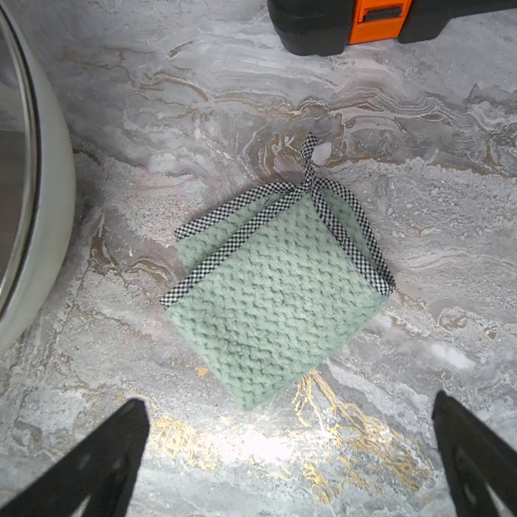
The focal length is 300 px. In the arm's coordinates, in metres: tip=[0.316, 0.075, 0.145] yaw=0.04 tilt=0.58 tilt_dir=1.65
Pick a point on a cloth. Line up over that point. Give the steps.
Cloth: at (277, 305)
Where the gripper would land: (300, 343)
Error right in the image ≈ -0.017 m
Error up in the image ≈ 0.026 m
Image right, in the arm's axes = (cos(yaw), sin(yaw)) = (cos(0.04), sin(0.04)) = (0.999, 0.040)
Image up, in the arm's axes = (-sin(yaw), cos(yaw)) = (-0.040, 0.999)
Move = error right · image right + error up · image up = -0.017 · (0.999, 0.040) + 0.026 · (-0.040, 0.999) = (-0.018, 0.025) m
Target = tip + move = (0.316, 0.075) + (-0.018, 0.025) = (0.298, 0.100) m
Length of the move = √((-0.018)² + 0.025²) = 0.031 m
Lined up before the move (within 0.02 m)? 0.031 ≥ 0.02, so no
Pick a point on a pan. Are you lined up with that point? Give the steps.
Pan: at (56, 205)
Where the gripper would land: (300, 343)
Error right in the image ≈ -0.154 m
Error up in the image ≈ 0.085 m
Image right, in the arm's axes = (cos(yaw), sin(yaw)) = (cos(0.04), sin(0.04)) = (0.999, 0.040)
Image up, in the arm's axes = (-sin(yaw), cos(yaw)) = (-0.040, 0.999)
Move = error right · image right + error up · image up = -0.154 · (0.999, 0.040) + 0.085 · (-0.040, 0.999) = (-0.157, 0.079) m
Target = tip + move = (0.316, 0.075) + (-0.157, 0.079) = (0.159, 0.154) m
Length of the move = √((-0.157)² + 0.079²) = 0.176 m
Lined up (within 0.02 m)? 0.176 ≥ 0.02, so no
